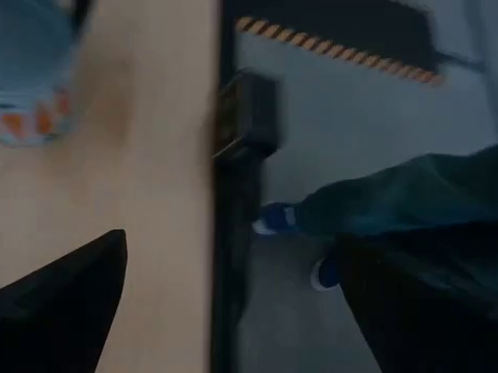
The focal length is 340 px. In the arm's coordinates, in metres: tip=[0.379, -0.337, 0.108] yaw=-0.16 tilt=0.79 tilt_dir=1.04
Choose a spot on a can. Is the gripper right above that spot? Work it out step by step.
Can: at (0, 62)
Where the gripper would land: (160, 282)
Offset right in the image ≈ -0.095 m
Offset up in the image ≈ 0.090 m
Image right, in the arm's axes = (cos(yaw), sin(yaw)) = (cos(-0.16), sin(-0.16)) = (0.987, -0.159)
Image up, in the arm's axes = (-sin(yaw), cos(yaw)) = (0.159, 0.987)
Move = offset right × image right + offset up × image up = -0.095 × (0.987, -0.159) + 0.090 × (0.159, 0.987) = (-0.079, 0.104) m
Goal = tip + move = (0.379, -0.337) + (-0.079, 0.104) = (0.300, -0.233) m
Length of the move = √((-0.079)² + 0.104²) = 0.131 m
Lined up (within 0.02 m)? 0.131 ≥ 0.02, so no
